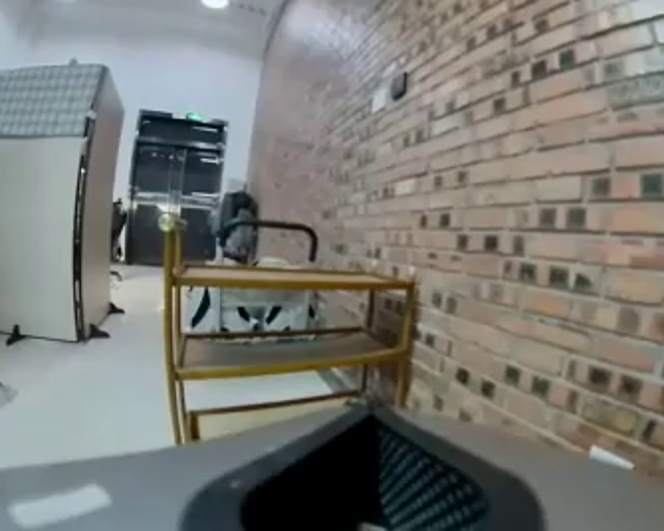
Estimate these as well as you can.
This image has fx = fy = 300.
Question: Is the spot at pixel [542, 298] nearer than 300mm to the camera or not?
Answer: no

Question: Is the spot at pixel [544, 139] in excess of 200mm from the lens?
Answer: yes

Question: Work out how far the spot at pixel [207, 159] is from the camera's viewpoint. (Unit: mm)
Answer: about 5033mm

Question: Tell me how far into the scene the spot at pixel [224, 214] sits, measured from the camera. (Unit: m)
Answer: about 4.068m

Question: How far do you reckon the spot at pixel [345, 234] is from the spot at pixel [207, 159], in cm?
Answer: about 457.6cm

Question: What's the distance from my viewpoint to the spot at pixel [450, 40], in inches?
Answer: about 31.3in

